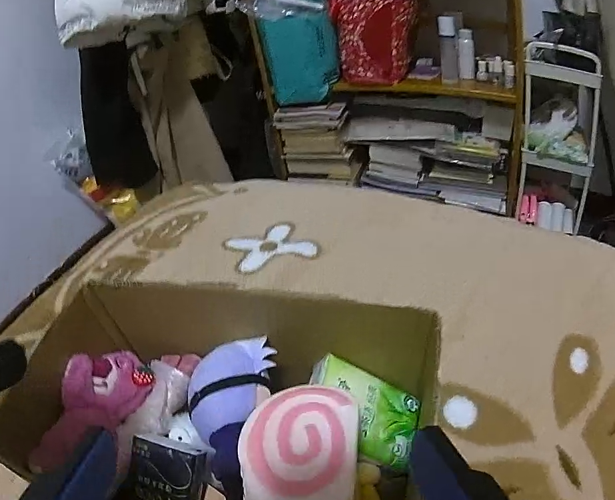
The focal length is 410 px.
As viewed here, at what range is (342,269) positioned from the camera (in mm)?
415

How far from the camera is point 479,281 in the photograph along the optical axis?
15.01 inches

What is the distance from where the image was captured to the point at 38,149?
41.00 inches

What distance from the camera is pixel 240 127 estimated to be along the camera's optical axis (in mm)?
1204

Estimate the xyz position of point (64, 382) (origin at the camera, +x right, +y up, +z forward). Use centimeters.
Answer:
(-16.6, -8.6, 23.5)

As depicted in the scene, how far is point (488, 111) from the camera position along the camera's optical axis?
0.99 meters

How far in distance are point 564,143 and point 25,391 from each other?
1.11 metres

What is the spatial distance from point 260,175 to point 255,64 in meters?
0.35

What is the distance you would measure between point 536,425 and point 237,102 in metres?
1.15

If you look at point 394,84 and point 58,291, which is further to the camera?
point 394,84

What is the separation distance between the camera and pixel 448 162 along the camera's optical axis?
107.6cm

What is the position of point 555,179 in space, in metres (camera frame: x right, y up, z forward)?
(0.742, 0.238, 1.063)

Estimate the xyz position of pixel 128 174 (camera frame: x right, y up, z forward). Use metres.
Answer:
(-0.503, 0.231, 1.089)

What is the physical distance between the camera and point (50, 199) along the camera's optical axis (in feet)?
3.66

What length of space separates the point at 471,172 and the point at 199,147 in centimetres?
76.5

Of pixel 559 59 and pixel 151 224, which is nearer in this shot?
pixel 151 224

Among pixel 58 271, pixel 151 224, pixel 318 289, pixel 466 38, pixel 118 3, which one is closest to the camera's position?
pixel 318 289

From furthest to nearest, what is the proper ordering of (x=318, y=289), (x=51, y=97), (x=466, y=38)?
(x=51, y=97) > (x=466, y=38) > (x=318, y=289)

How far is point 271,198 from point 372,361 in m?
0.36

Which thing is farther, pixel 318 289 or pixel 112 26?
pixel 112 26

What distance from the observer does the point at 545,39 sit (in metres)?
0.76

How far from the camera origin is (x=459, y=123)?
1.04 metres

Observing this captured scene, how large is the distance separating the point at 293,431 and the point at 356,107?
42.25 inches
